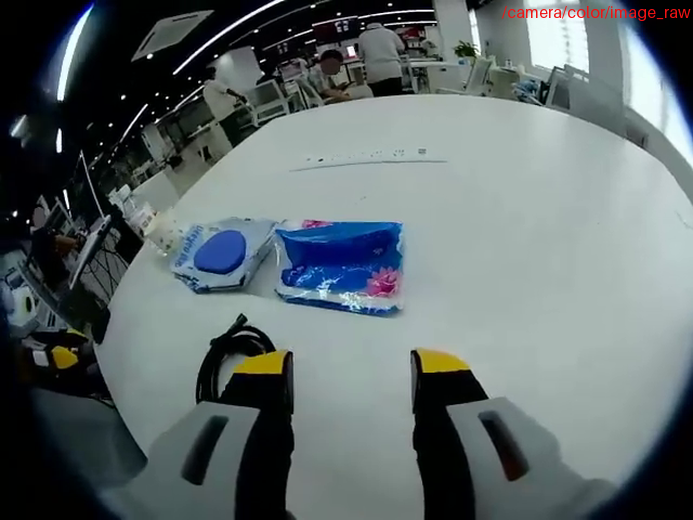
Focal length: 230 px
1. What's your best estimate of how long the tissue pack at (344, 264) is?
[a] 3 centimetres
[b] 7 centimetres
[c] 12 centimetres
[c]
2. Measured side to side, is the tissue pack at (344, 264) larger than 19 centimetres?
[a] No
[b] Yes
[a]
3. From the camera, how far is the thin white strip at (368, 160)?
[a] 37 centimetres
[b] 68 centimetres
[a]
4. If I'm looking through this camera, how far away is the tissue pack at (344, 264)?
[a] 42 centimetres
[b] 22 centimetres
[b]
